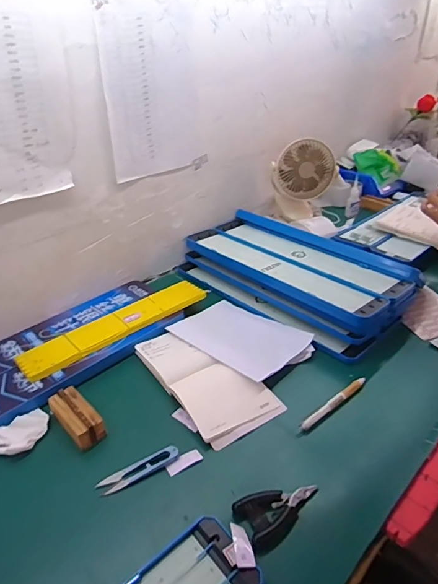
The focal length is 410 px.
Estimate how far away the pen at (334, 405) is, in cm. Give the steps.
Opposite edges: (300, 430), (365, 378)
Physical size parallel to the image plane ≈ 11.8 cm
Apparent size = √((365 - 300)² + (430 - 378)²) = 83 px
Distance = focal length × physical size / apparent size = 410 × 11.8 / 83 = 58.3 cm
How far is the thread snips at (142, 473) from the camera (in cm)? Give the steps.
Opposite edges: (98, 489), (178, 449)
Physical size parallel to the image plane ≈ 11.1 cm
Apparent size = √((178 - 98)² + (489 - 449)²) = 89 px
Distance = focal length × physical size / apparent size = 410 × 11.1 / 89 = 51.1 cm
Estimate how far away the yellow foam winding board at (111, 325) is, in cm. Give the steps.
Opposite edges: (21, 371), (198, 287)
Physical size parallel to the image plane ≈ 34.8 cm
Apparent size = √((198 - 21)² + (371 - 287)²) = 196 px
Distance = focal length × physical size / apparent size = 410 × 34.8 / 196 = 72.8 cm
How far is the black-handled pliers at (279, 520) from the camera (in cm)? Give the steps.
Opposite edges: (251, 529), (317, 486)
Physical size parallel to the image plane ≈ 8.7 cm
Apparent size = √((317 - 251)² + (529 - 486)²) = 79 px
Distance = focal length × physical size / apparent size = 410 × 8.7 / 79 = 45.2 cm
